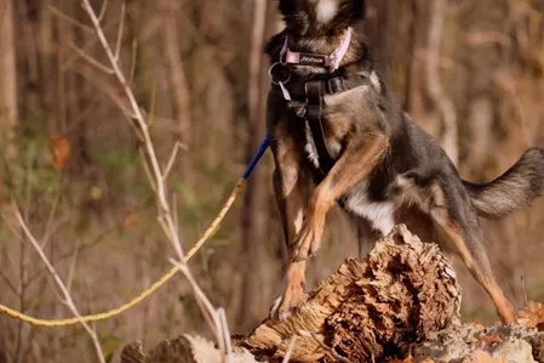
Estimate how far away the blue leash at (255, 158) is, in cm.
455.7
